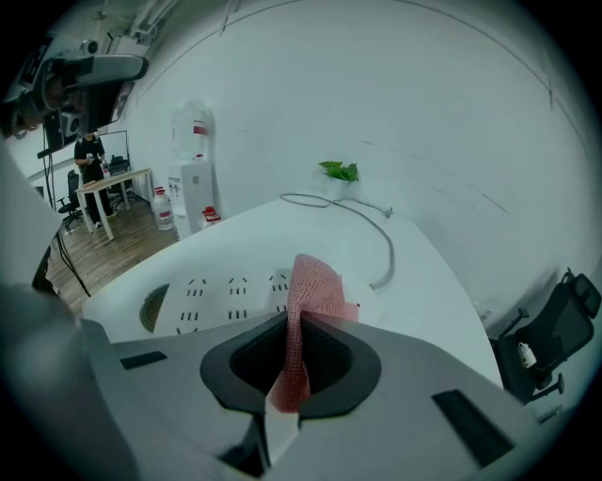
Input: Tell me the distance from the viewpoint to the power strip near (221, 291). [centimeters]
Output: 12.6
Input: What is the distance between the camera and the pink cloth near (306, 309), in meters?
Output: 0.102
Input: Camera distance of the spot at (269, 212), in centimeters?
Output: 40.4
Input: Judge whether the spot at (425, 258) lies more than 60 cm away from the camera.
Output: No
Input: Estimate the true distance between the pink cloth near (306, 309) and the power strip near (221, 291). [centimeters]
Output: 8.6
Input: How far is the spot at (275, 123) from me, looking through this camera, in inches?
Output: 27.7
